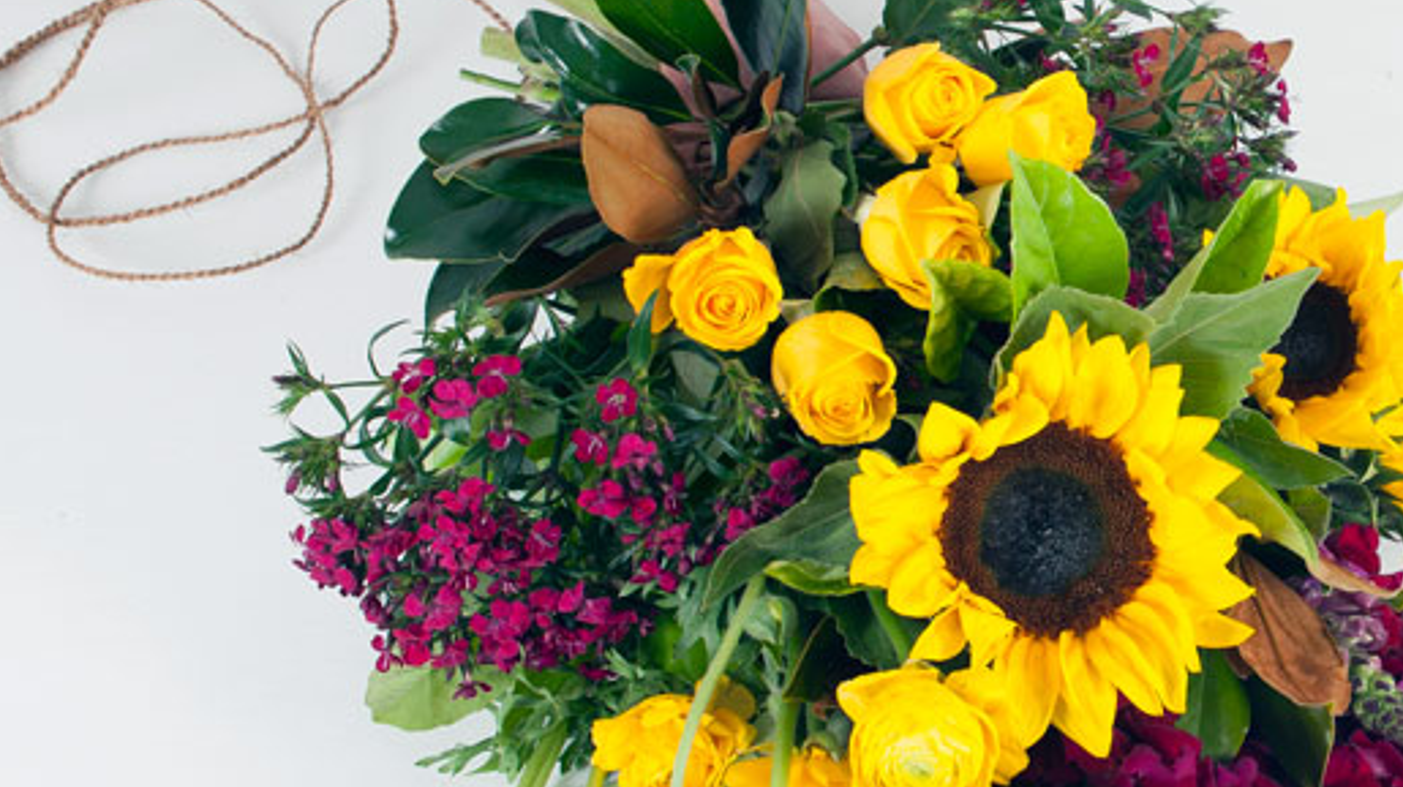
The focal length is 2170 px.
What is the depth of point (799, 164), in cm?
83.6
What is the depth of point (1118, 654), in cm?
73.9
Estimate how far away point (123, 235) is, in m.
1.113
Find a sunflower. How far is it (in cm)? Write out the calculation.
Location: (1058, 537)
Opposite edges: (1001, 388), (1140, 709)
Span in the image = √((1140 - 1001)² + (709 - 388)²) = 350 px
Physical span ≈ 12.0 cm
Depth = focal length × physical span / span in the image = 2170 × 12.0 / 350 = 74.4 cm
